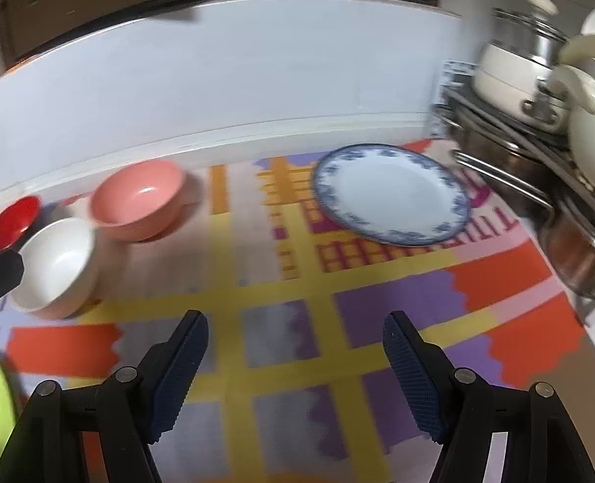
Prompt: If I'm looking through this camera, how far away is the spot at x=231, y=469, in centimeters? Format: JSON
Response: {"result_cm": 16.6}

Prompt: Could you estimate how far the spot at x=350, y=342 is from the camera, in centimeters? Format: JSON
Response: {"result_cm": 24.1}

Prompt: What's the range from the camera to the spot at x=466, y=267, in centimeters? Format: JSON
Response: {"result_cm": 29.2}

